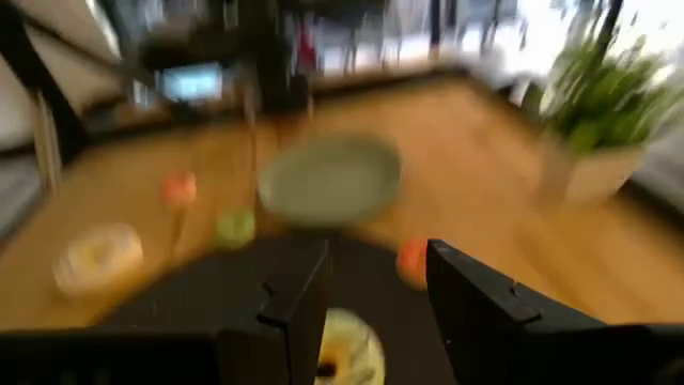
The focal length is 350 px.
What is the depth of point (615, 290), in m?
0.281
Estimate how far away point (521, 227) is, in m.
0.350
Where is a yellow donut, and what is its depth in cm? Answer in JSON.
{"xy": [350, 357], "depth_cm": 23.9}
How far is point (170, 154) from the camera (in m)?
0.571
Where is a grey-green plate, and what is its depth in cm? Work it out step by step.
Position in the image: (328, 182)
Edges: (259, 180), (399, 180)
Size in the image = 399 − 259 = 140 px
Actual size ≈ 17.8 cm
Distance = focal length × actual size ÷ size in the image = 350 × 17.8 ÷ 140 = 44.5 cm
